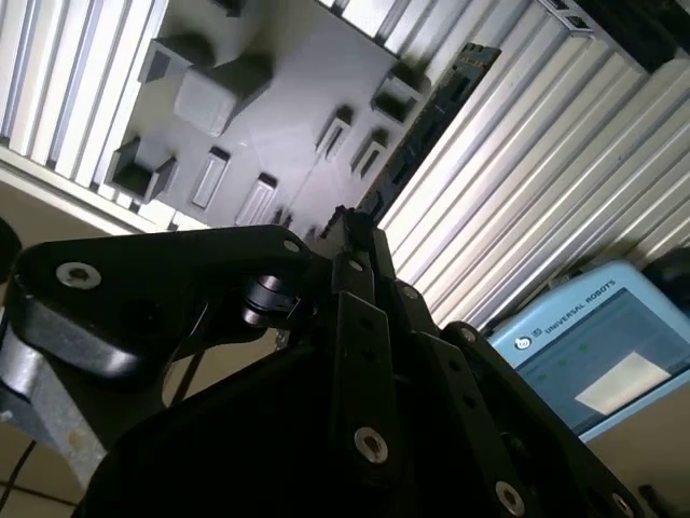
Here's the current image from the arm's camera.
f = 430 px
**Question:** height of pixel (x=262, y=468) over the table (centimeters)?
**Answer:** 33.8 centimetres

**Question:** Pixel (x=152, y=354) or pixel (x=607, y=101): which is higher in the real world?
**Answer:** pixel (x=152, y=354)

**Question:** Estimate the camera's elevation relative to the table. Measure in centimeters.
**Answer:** 37.6 centimetres

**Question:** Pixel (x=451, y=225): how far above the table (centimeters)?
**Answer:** 0.0 centimetres

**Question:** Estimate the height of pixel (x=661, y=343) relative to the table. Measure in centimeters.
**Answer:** 3.2 centimetres

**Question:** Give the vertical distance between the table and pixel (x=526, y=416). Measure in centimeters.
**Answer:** 31.4 centimetres

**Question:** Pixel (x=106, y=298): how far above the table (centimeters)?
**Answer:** 32.0 centimetres

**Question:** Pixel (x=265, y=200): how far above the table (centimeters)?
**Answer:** 1.8 centimetres

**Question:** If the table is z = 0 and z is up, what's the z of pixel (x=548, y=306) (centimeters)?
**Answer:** 4.0 centimetres

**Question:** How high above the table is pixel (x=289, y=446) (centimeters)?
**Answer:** 33.4 centimetres

